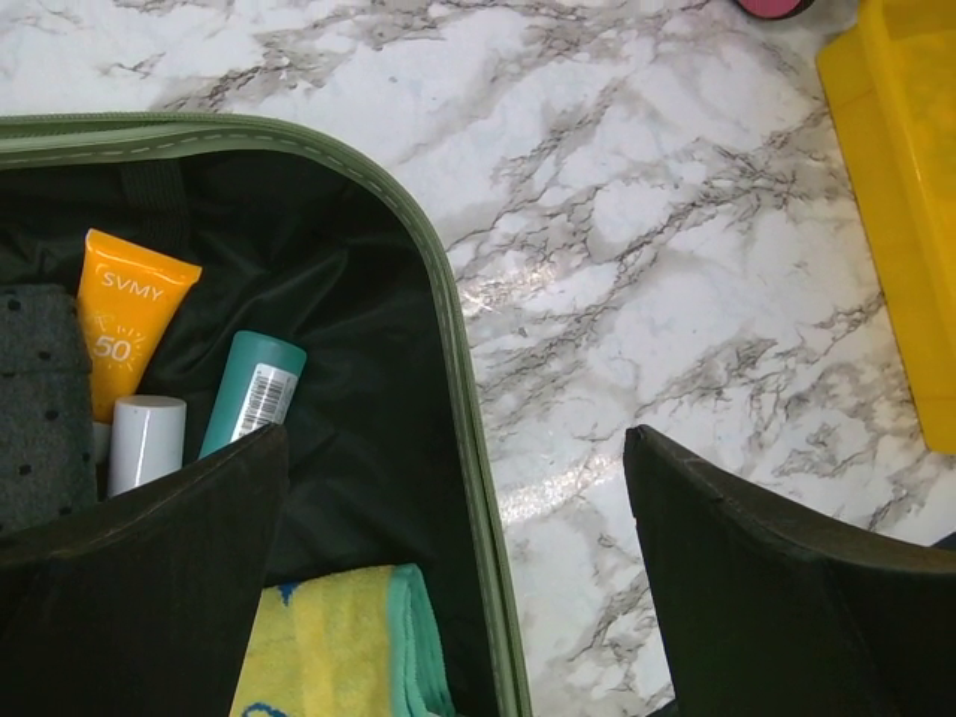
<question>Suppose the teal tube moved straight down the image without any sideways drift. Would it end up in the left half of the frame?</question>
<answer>yes</answer>
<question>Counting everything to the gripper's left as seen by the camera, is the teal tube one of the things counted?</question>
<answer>yes</answer>
